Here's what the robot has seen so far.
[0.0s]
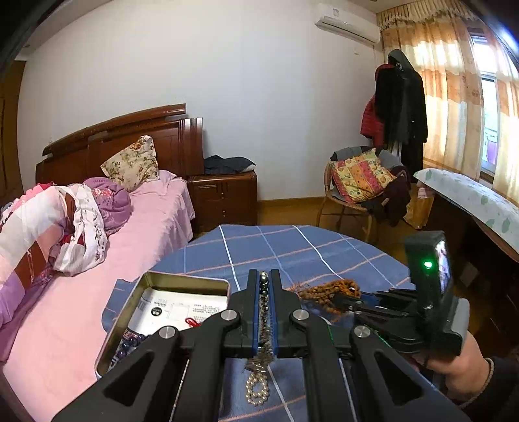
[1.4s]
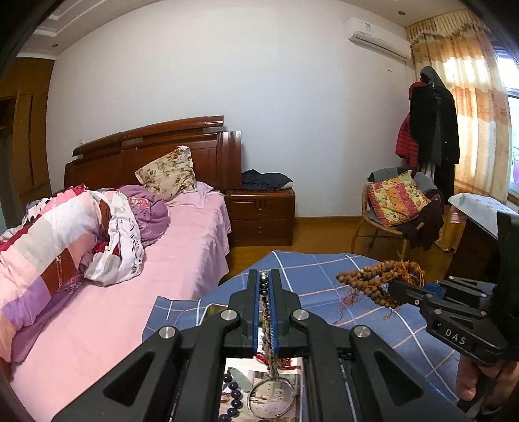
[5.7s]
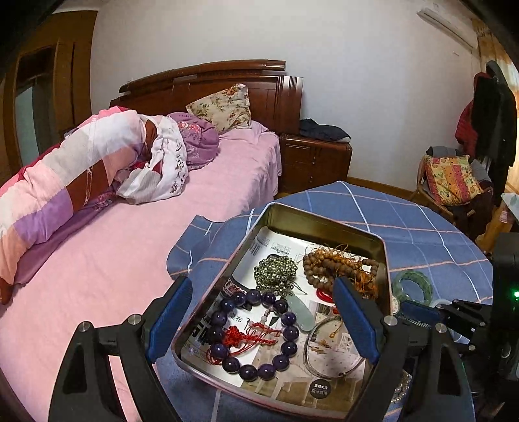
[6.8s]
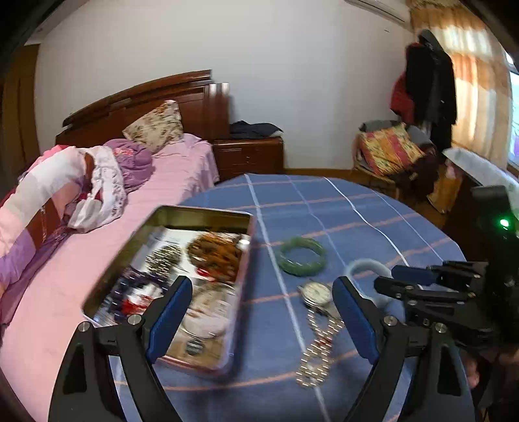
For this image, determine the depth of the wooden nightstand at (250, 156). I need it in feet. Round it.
5 feet

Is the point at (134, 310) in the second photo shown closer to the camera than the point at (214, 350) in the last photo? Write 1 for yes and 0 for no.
0

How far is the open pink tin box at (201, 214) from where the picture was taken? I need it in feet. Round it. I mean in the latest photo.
1 foot

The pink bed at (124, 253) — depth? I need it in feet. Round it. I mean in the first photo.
2 feet

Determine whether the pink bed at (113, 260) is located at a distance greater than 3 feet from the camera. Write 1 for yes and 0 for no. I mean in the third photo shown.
0

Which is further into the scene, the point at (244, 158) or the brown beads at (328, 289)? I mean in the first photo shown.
the point at (244, 158)

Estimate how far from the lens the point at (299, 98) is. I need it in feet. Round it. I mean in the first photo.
5 feet

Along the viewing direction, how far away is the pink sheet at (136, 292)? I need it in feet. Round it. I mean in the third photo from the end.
2 feet

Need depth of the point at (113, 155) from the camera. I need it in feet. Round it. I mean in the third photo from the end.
5 feet

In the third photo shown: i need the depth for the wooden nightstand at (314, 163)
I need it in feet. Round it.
5 feet

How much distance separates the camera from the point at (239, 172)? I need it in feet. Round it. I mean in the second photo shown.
5 feet

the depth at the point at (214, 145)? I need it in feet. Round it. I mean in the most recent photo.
5 feet

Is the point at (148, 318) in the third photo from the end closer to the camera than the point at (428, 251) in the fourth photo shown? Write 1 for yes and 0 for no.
0

